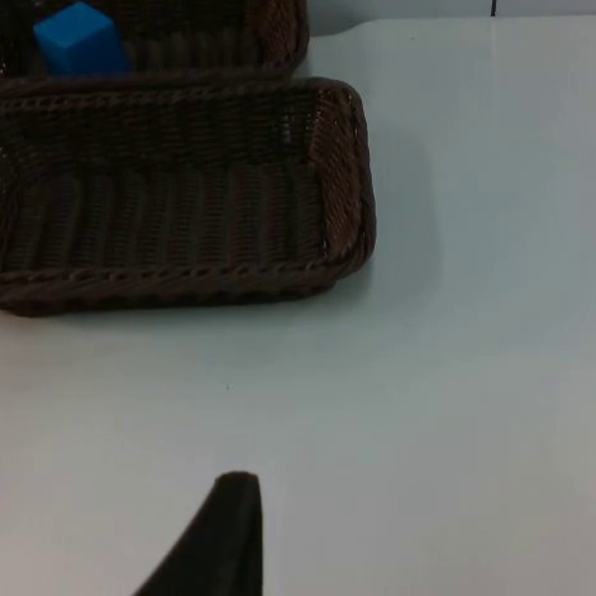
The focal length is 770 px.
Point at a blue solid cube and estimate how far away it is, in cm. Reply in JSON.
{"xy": [77, 39], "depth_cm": 61.3}
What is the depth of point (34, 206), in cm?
57.5
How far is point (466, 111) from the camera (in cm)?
62.6
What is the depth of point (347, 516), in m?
0.409
